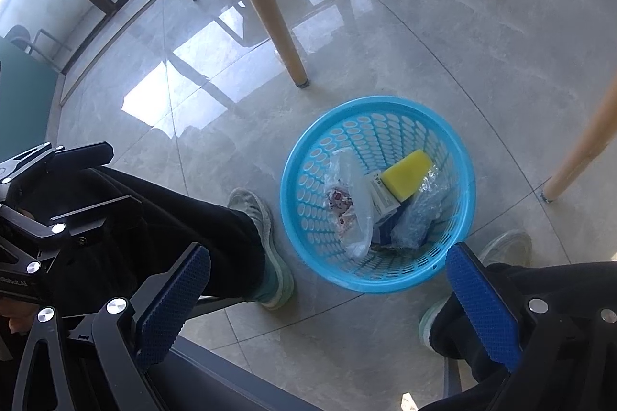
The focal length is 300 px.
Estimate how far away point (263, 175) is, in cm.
73.1
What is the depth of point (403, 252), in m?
0.517
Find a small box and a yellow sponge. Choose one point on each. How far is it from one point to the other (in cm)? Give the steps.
Small box: pixel (383, 194), depth ~ 46.4 cm
Yellow sponge: pixel (410, 167), depth ~ 46.2 cm
Offset across the image ~ 6.1 cm
Depth offset = 46.4 - 46.2 = 0.2 cm
Distance = sqrt(offset across the image**2 + depth offset**2) = sqrt(6.1**2 + 0.2**2) = 6.1 cm
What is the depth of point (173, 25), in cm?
112.9
